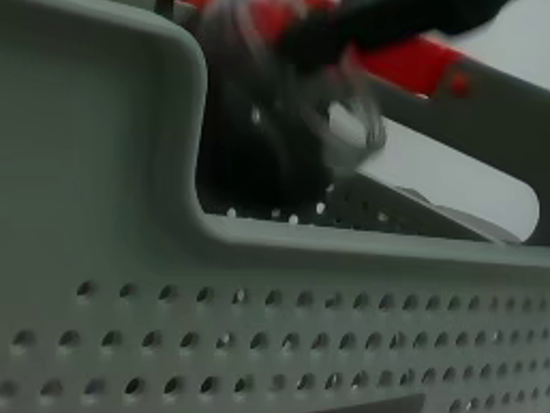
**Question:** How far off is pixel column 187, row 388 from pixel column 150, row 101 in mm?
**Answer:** 71 millimeters

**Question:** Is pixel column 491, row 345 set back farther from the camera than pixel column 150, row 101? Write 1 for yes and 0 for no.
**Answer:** 1

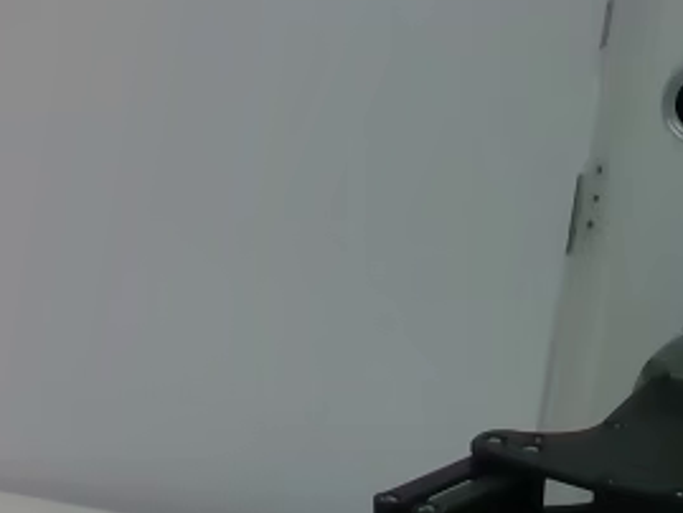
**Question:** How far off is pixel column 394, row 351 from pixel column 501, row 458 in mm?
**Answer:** 456 millimeters

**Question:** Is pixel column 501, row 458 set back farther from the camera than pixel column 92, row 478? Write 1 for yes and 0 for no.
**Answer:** 0

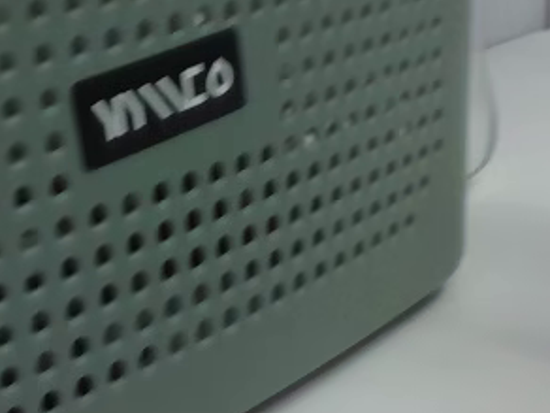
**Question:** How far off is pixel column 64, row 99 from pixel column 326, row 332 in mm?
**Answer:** 130 millimeters

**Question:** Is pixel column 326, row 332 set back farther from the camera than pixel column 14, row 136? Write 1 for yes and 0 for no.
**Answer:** 1

